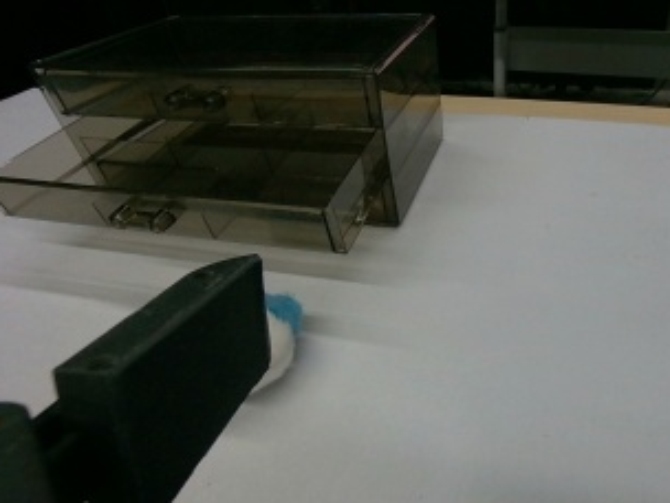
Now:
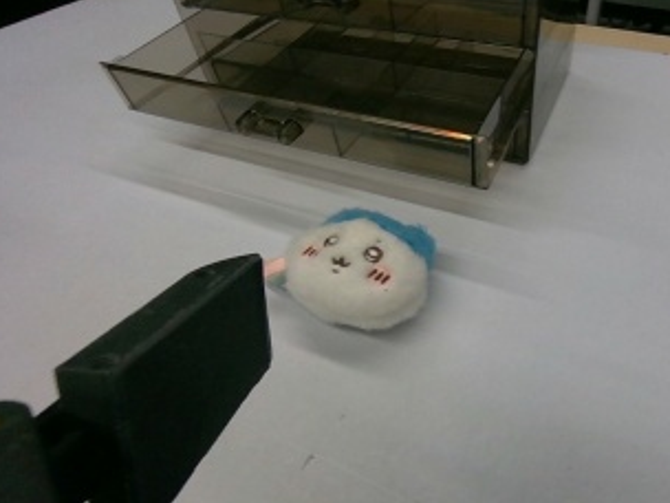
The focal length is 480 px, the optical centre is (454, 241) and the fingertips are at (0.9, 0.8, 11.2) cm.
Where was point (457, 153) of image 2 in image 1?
[318, 224]
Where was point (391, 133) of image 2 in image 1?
[259, 212]
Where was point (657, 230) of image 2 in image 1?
[513, 272]
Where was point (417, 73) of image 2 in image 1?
[289, 157]
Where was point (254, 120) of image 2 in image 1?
[128, 214]
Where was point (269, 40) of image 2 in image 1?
[156, 139]
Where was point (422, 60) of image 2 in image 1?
[294, 145]
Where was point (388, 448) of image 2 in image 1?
out of view
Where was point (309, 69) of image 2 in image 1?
[190, 162]
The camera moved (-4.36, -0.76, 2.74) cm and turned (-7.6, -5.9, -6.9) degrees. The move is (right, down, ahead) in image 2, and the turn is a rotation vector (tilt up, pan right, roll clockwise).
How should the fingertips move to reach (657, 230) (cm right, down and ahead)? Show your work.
Match in image 1: (513, 272)
Lens distortion: small
With the camera's turn undone = (513, 272) rotated by (7.6, 5.9, 6.9) degrees = (563, 218)
Disparity in x = 563 - 657 = -94 px
Pixels from centre = 563 - 454 = 109 px
Depth = (focal length * move right - pixels from centre * move ahead) / disparity = (480 * (-4.36) - 109 * 2.74) / (-94) = (-2092.8 - 298.66) / (-94) = -2391.46 / (-94) = 25.4 cm
Right of the camera = (x - centre x) * depth / focal length = (657 - 454) * 25.4 / 480 = 10.7 cm
Down from the camera = (y - centre y) * depth / focal length = (230 - 241) * 25.4 / 480 = -0.6 cm
From the fingertips = (right, down, depth) - fingertips = (10.7, -0.6, 25.4) - (0.9, 0.8, 11.2) = (9.8, -1.4, 14.2) cm
Would closing now pinch that exact spot? no
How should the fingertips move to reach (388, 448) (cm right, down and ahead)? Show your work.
Match in image 1: out of view, so can't triangulate
Depth ~ 17.4 cm
Right of the camera = (x - centre x) * depth / focal length = (388 - 454) * 17.4 / 480 = -2.4 cm
Down from the camera = (y - centre y) * depth / focal length = (448 - 241) * 17.4 / 480 = 7.5 cm
From the fingertips = (right, down, depth) - fingertips = (-2.4, 7.5, 17.4) - (0.9, 0.8, 11.2) = (-3.3, 6.7, 6.2) cm
Would closing now pinch that exact spot? no
